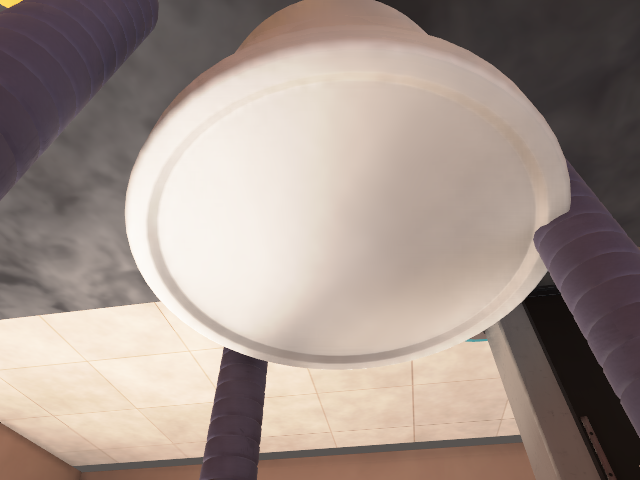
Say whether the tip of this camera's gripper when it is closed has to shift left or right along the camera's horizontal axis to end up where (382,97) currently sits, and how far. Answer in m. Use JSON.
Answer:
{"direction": "right", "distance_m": 0.017}

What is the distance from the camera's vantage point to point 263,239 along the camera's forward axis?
0.100m

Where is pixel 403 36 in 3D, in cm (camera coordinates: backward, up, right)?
(-7.1, 3.5, 1.4)

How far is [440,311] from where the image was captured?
11.9 centimetres

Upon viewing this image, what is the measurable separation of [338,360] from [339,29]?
9.9cm

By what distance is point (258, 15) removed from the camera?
187 millimetres

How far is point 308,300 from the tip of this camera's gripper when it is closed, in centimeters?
4.8

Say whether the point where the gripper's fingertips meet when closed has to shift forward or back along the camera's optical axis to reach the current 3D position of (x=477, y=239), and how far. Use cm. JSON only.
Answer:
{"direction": "back", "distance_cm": 3.9}

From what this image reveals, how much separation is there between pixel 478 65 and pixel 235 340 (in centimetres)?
9.7

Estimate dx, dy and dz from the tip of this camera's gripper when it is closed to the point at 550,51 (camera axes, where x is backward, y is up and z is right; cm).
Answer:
(-5.9, 6.4, 11.5)

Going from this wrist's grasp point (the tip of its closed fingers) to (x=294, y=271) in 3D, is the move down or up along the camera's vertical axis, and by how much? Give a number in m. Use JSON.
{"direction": "down", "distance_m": 0.033}

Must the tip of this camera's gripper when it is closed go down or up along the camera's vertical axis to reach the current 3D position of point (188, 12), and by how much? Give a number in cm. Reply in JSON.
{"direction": "up", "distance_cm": 7.6}

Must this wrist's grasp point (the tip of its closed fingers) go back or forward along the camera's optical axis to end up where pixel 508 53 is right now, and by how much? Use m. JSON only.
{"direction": "forward", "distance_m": 0.060}

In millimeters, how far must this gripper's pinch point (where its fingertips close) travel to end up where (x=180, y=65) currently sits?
107

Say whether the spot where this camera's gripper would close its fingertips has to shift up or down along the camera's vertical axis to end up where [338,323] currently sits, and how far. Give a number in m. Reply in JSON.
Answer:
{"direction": "down", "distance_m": 0.050}

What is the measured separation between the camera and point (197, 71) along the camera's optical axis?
0.668 feet

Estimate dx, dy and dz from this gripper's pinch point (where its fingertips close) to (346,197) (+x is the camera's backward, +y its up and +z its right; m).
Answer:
(0.048, -0.016, 0.011)

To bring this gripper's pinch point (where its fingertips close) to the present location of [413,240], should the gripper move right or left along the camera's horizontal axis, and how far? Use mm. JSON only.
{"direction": "right", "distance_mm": 28}

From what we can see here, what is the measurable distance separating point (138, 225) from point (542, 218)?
91 millimetres

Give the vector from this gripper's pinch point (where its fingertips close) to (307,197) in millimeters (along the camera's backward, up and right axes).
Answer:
(48, -16, 3)
